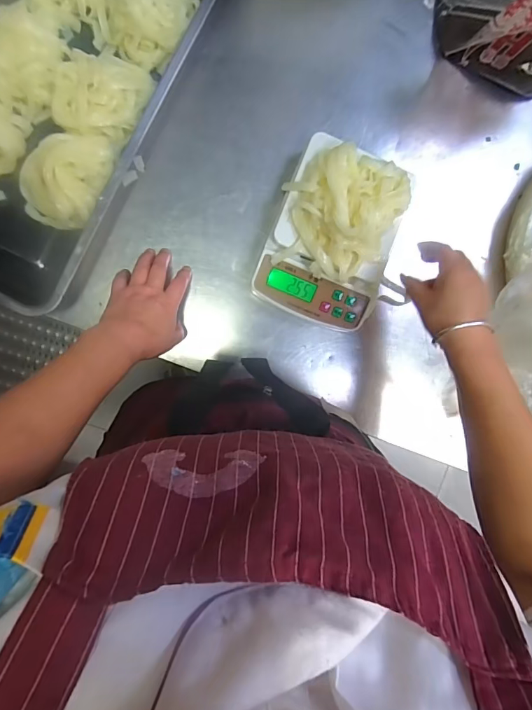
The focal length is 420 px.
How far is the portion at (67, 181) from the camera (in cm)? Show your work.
Edges: (19, 172), (112, 172)
Real span ≈ 11.4 cm
Span in pixels = 112 − 19 = 93 px
Distance = focal length × real span / span in pixels = 420 × 11.4 / 93 = 51.5 cm
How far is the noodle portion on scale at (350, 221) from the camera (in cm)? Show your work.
Edges: (370, 155), (314, 275)
Real span ≈ 15.8 cm
Span in pixels = √((370 − 314)² + (275 − 155)²) = 132 px
Distance = focal length × real span / span in pixels = 420 × 15.8 / 132 = 50.3 cm
